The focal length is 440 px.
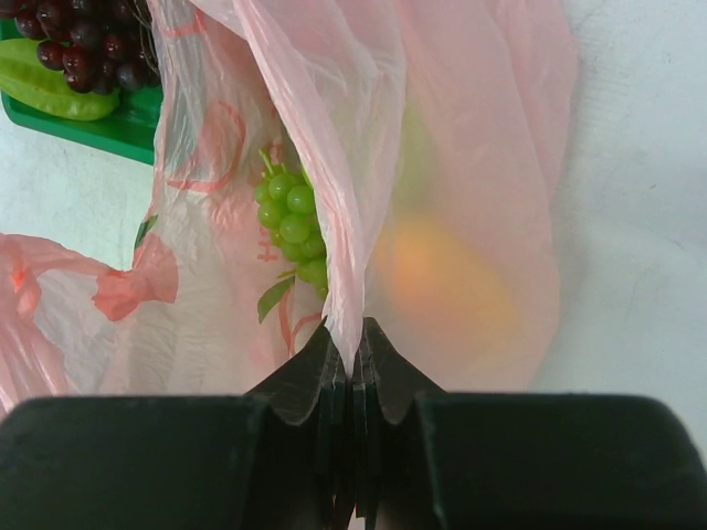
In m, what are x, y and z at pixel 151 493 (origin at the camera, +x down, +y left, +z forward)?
(0.015, 0.013, 0.028)

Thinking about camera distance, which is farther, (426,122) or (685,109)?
(426,122)

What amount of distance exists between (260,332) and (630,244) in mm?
218

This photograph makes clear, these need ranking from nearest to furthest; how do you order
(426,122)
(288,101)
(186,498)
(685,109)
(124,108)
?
(186,498), (288,101), (685,109), (426,122), (124,108)

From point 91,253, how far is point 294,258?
0.320 m

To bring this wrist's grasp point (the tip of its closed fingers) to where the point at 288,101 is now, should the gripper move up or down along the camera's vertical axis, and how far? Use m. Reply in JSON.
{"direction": "up", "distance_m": 0.068}

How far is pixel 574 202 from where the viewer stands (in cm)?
25.0

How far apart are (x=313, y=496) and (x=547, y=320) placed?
0.816 ft

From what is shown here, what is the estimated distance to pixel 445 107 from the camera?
0.870ft

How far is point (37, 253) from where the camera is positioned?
8.16 inches

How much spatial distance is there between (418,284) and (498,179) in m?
0.089

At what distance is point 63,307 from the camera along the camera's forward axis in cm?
20.7

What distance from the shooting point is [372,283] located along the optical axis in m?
0.317

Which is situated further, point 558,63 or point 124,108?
point 124,108

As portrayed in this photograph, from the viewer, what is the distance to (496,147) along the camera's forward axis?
26.1 cm

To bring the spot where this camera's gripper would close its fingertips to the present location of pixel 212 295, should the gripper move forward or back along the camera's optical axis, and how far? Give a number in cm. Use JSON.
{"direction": "forward", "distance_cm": 10.7}

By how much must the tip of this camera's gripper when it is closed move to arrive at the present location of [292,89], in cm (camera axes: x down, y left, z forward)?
(-7.1, 1.5, -1.9)

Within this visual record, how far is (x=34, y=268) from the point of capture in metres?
0.206

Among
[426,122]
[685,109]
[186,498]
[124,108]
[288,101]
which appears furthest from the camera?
[124,108]

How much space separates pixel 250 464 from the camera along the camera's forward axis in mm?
33

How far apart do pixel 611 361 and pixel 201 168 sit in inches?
11.10

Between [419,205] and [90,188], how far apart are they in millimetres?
360

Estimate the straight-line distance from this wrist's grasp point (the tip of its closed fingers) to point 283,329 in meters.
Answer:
0.130

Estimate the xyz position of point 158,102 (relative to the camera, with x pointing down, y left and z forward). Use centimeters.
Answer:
(-13.9, 16.6, 37.2)

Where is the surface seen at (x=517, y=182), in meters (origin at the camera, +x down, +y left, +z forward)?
(-0.049, -0.100, 0.261)

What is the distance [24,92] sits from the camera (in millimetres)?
349

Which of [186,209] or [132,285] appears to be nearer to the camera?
[132,285]
